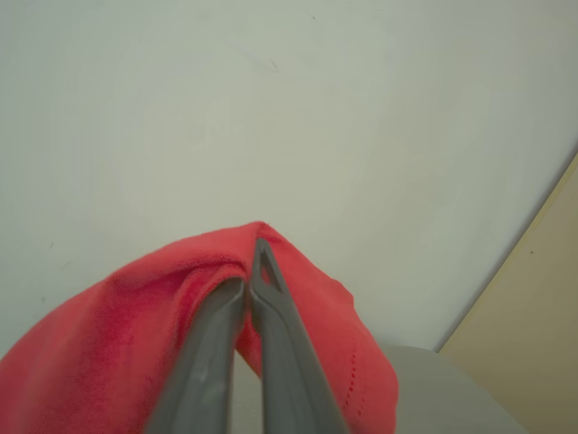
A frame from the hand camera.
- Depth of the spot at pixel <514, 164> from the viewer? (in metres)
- approximately 0.723 m
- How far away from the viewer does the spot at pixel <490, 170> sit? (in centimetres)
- approximately 71.0 cm
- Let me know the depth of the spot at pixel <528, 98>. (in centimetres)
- approximately 69.3 cm
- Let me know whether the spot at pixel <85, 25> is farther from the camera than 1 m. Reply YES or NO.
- NO
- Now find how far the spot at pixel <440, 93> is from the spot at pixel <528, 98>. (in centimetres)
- approximately 24.4 cm
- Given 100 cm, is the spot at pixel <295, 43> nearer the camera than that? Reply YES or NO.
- YES
